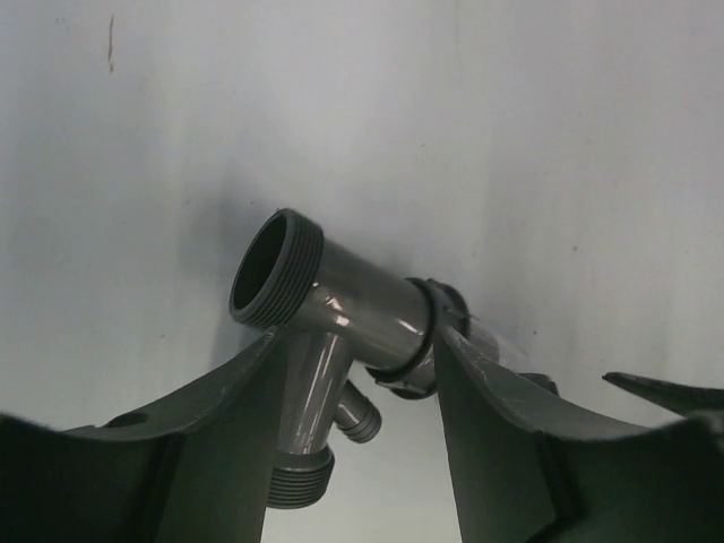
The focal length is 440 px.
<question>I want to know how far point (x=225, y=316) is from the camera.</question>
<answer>23.0cm</answer>
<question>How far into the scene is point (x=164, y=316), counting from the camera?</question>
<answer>21.6cm</answer>
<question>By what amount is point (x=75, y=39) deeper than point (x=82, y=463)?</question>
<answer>14.5cm</answer>
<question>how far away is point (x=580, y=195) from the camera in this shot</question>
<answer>34.9cm</answer>
